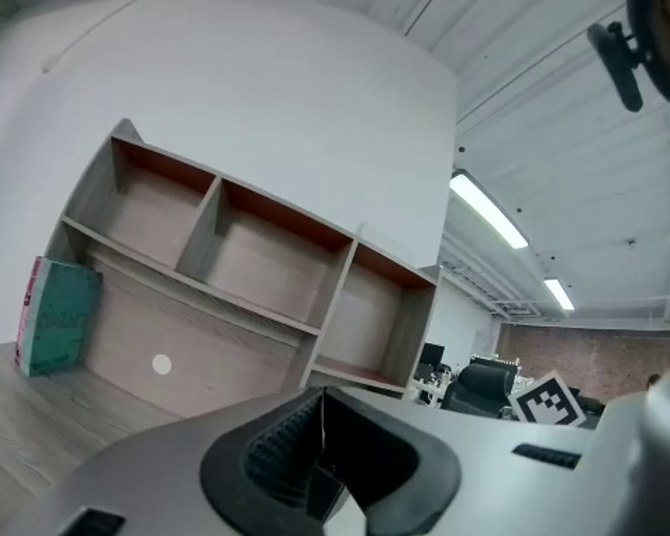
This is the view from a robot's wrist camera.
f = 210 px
- the surface at (315, 106) camera distance: 0.633 metres
- distance camera to the surface at (169, 384): 0.374 metres
- the surface at (179, 386) distance from lens: 0.382 metres
- depth reading for the surface at (355, 360): 0.545 metres
